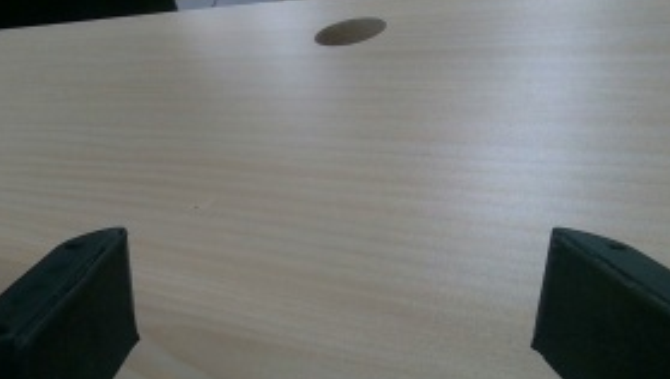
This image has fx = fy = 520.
Am I right that point [171, 51] is closer to the camera than point [642, 214], or not?
No
Please tell me the depth of point [445, 212] as seen from the camera. Report lengths in centimeters.
The camera is 25.6 cm from point [445, 212].
I'd like the distance from the camera to point [190, 238]. Report lengths in centimeters.
About 27.2 cm from the camera.
Which is more close to camera, point [282, 301] or point [558, 142]?
I'd say point [282, 301].
Point [428, 140] is how far from the camera? Report lengths in centimeters.
Somewhere near 30.8 cm.
